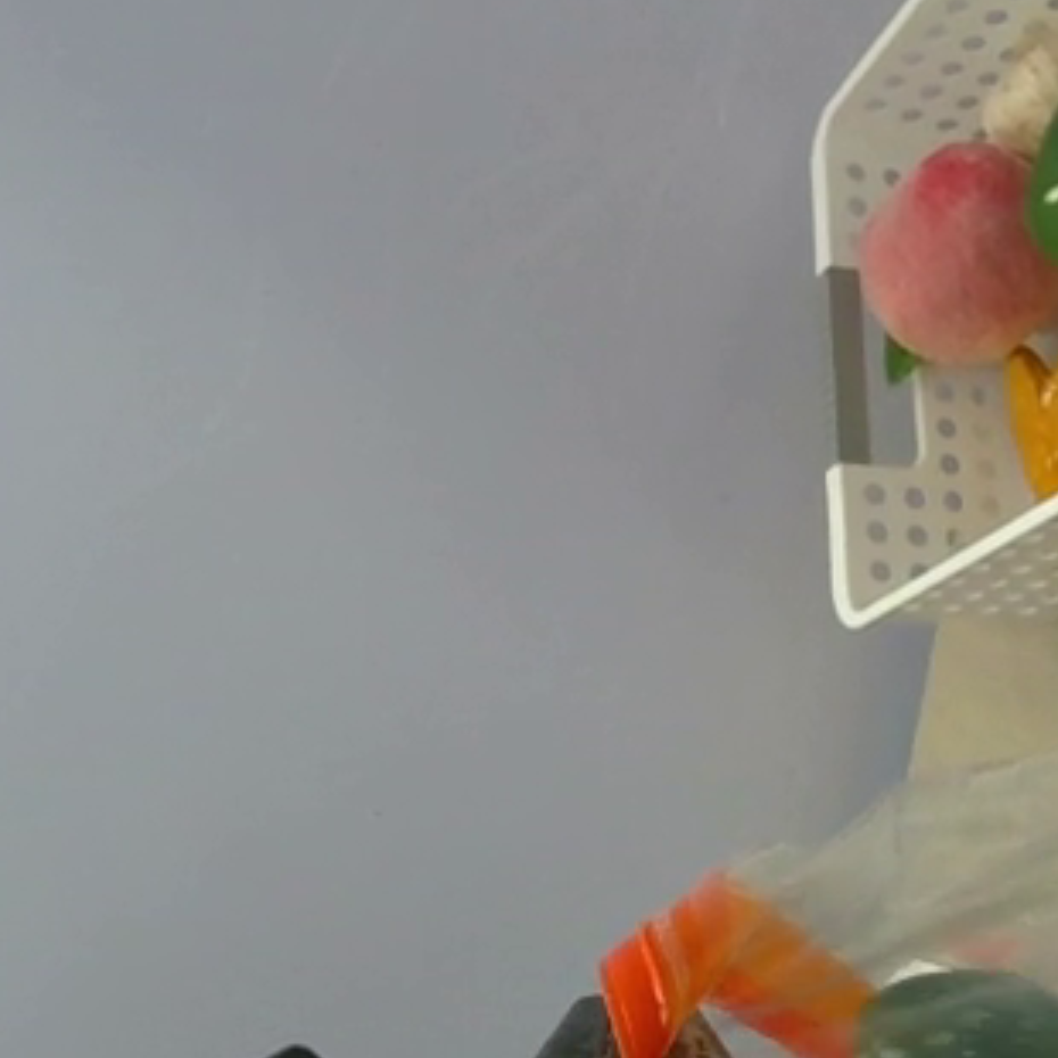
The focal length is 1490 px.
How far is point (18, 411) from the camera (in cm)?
53.0
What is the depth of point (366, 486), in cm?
57.5
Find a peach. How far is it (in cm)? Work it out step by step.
Location: (960, 274)
Opposite edges: (922, 166), (995, 357)
Size in the image = √((995 − 922)² + (357 − 166)²) = 204 px
Physical size ≈ 7.0 cm
Depth = focal length × physical size ÷ size in the image = 1490 × 7.0 ÷ 204 = 51.1 cm
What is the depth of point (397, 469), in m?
0.58
